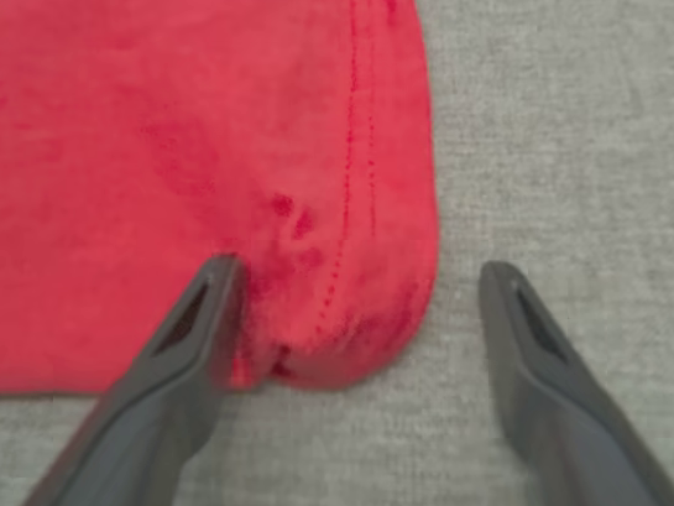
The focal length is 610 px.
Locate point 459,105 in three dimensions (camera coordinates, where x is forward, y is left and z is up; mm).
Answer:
(123, -25, 30)

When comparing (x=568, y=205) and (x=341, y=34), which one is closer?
(x=568, y=205)

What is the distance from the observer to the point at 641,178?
0.348 feet

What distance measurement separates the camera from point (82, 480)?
67 mm

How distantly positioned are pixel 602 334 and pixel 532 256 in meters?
0.017

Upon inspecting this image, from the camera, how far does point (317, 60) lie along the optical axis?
0.129 meters

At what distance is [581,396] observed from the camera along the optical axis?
7.5cm

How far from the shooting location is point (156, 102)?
121mm

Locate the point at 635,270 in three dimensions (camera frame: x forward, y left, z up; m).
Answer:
(0.097, -0.049, -0.003)

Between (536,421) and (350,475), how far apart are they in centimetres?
2.8

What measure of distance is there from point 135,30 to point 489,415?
10.5 centimetres

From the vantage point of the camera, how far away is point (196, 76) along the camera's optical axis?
0.402ft

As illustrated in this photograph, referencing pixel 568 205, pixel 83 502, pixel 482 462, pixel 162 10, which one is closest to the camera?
pixel 83 502

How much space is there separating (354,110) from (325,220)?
0.094ft

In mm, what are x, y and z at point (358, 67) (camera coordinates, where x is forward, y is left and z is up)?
(128, -4, 40)

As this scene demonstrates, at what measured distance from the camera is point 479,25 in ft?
0.447

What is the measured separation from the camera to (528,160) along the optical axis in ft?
0.369

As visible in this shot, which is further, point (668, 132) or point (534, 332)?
point (668, 132)

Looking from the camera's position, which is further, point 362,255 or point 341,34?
point 341,34

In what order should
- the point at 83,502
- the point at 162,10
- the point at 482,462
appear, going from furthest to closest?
the point at 162,10, the point at 482,462, the point at 83,502

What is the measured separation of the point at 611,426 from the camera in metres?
0.071

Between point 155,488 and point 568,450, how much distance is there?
0.161 feet

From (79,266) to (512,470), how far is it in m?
0.081
